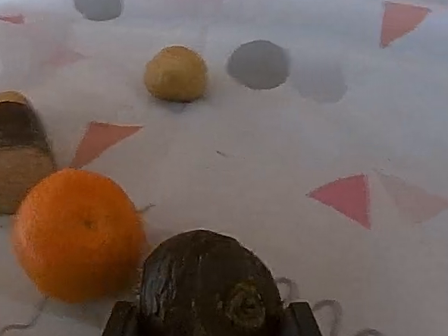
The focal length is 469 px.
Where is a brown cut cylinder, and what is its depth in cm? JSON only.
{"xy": [7, 154], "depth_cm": 14.9}
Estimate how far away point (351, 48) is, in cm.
21.7
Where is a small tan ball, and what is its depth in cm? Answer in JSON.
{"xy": [176, 72], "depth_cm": 19.3}
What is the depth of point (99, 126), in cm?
19.7
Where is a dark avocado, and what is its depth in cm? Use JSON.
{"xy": [211, 307], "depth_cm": 11.1}
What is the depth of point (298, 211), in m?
0.17
